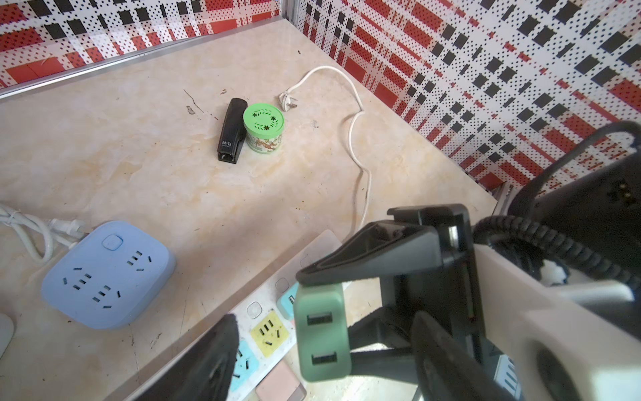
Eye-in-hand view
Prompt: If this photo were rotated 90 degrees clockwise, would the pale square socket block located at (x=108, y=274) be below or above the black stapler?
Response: above

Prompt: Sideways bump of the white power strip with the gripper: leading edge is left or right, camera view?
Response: left

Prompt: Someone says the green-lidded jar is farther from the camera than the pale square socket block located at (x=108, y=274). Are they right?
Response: yes

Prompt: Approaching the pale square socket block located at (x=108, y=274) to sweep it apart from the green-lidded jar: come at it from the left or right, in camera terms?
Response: right

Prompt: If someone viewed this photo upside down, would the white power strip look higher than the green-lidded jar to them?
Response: yes

